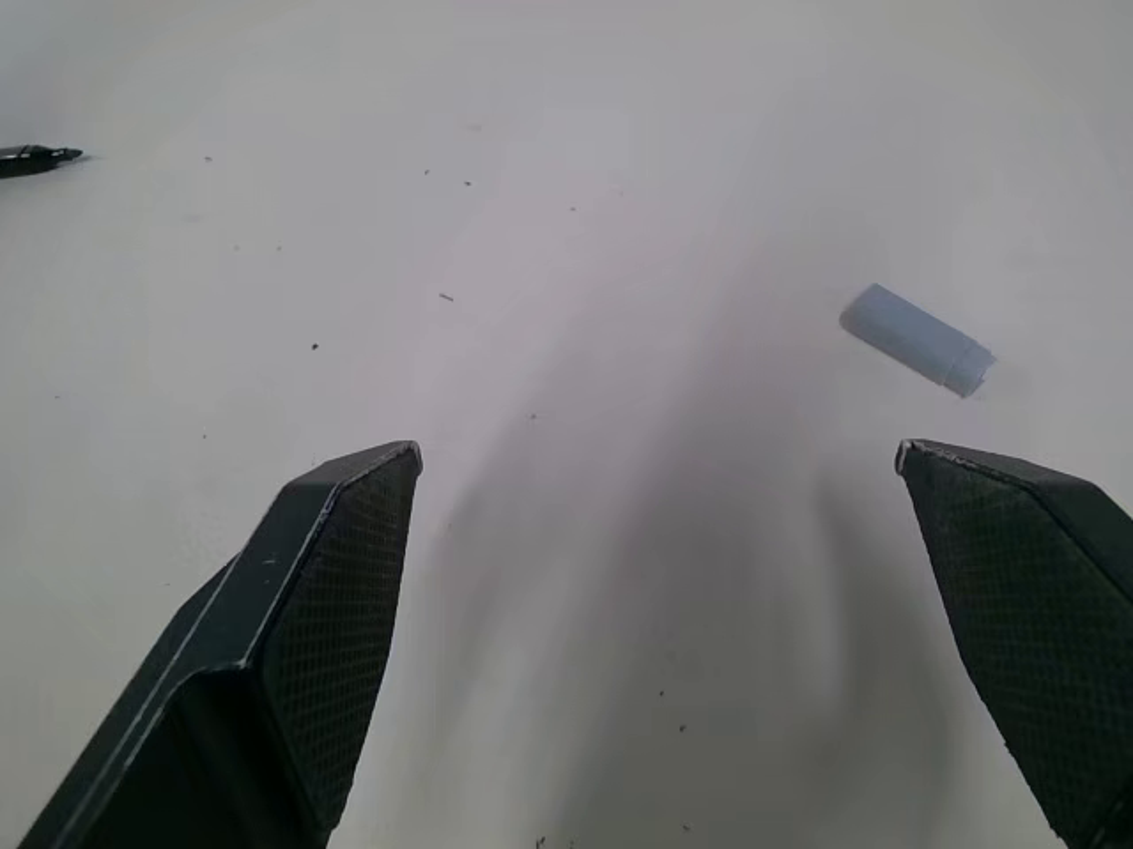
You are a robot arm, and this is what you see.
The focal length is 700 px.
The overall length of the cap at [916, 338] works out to 1.3 inches.
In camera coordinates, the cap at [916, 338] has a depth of 5.9 inches.
